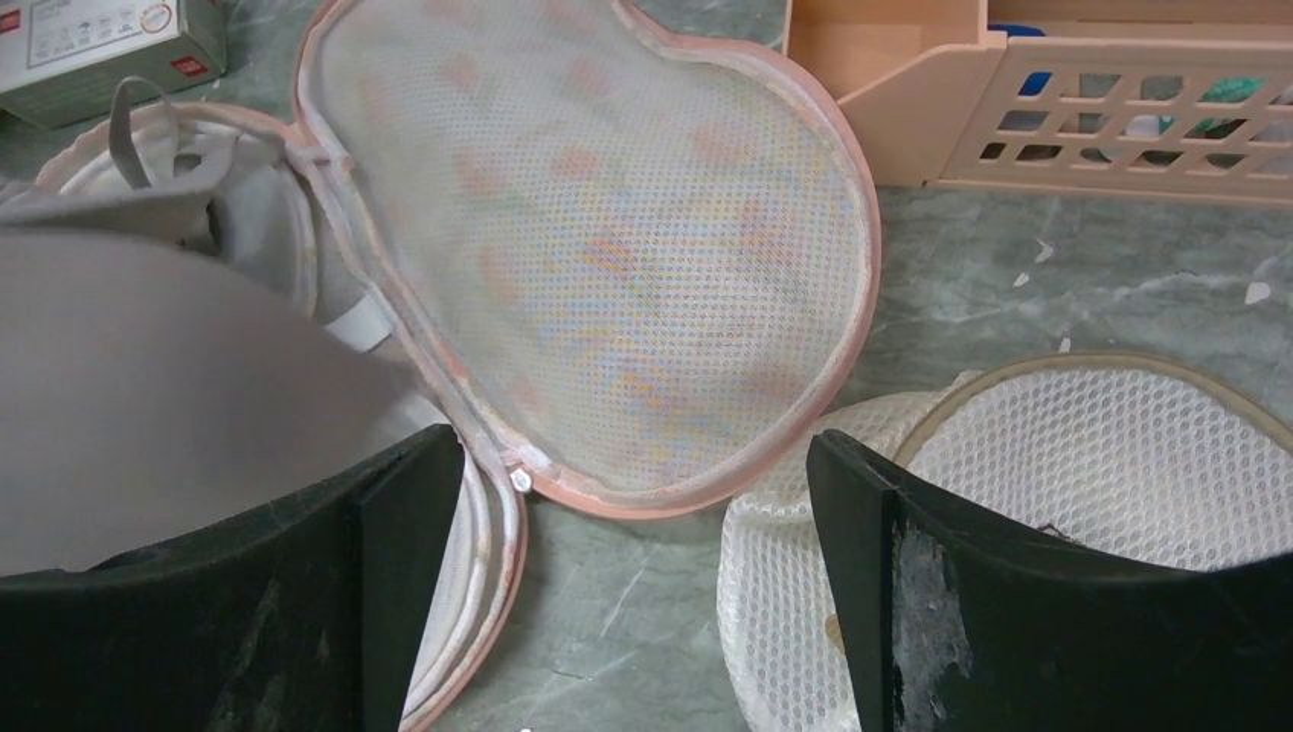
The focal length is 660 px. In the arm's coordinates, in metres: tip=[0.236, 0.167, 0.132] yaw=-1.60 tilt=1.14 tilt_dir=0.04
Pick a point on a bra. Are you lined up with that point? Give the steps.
Bra: at (151, 382)
Spot straight below the gripper: (683, 481)
Gap right in the image ≈ -0.139 m
Gap up in the image ≈ 0.022 m
Image right, in the arm's axes = (cos(yaw), sin(yaw)) = (cos(-1.60), sin(-1.60)) = (-0.029, -1.000)
Image up, in the arm's axes = (-sin(yaw), cos(yaw)) = (1.000, -0.029)
Move = gap right * image right + gap up * image up = -0.139 * (-0.029, -1.000) + 0.022 * (1.000, -0.029) = (0.026, 0.138) m
New position = tip + move = (0.236, 0.167) + (0.026, 0.138) = (0.262, 0.305) m
Length of the move = sqrt(0.026^2 + 0.138^2) = 0.140 m
Lined up (within 0.02 m)? 0.140 >= 0.02, so no
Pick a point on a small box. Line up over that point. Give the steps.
Small box: at (92, 46)
Spot straight below the gripper: (683, 481)
Gap right in the image ≈ -0.297 m
Gap up in the image ≈ 0.218 m
Image right, in the arm's axes = (cos(yaw), sin(yaw)) = (cos(-1.60), sin(-1.60)) = (-0.029, -1.000)
Image up, in the arm's axes = (-sin(yaw), cos(yaw)) = (1.000, -0.029)
Move = gap right * image right + gap up * image up = -0.297 * (-0.029, -1.000) + 0.218 * (1.000, -0.029) = (0.227, 0.291) m
New position = tip + move = (0.236, 0.167) + (0.227, 0.291) = (0.463, 0.458) m
Length of the move = sqrt(0.227^2 + 0.291^2) = 0.369 m
Lined up to begin with (within 0.02 m)? 0.369 >= 0.02, so no
